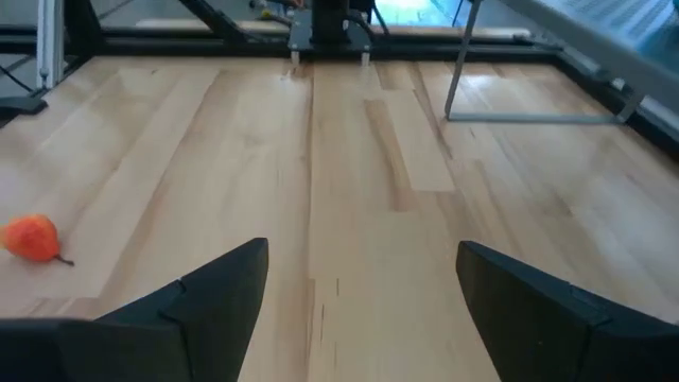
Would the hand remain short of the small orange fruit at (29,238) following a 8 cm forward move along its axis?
Yes.
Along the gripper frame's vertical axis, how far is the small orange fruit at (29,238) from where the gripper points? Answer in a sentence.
The up/down move of the end effector in its own frame that lines it up with the small orange fruit at (29,238) is 5.7 cm down.
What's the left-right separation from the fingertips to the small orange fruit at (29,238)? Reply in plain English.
22.5 cm to the left to line up with the small orange fruit at (29,238).
